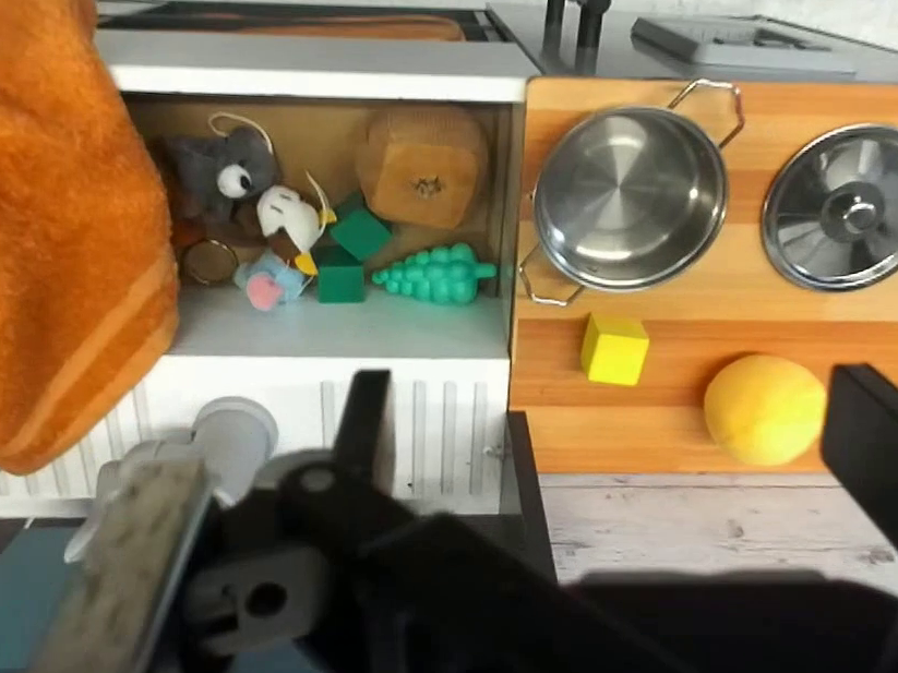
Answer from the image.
Q1. Would a ruler show the cube at (614, 349) as wider than 7cm?
A1. no

Q2. How far into the scene is the cube at (614, 349), counting from the camera?
A2. approximately 43.8cm

Q3. Need depth of the pot lid at (850, 207) from the camera.
A3. approximately 43.2cm

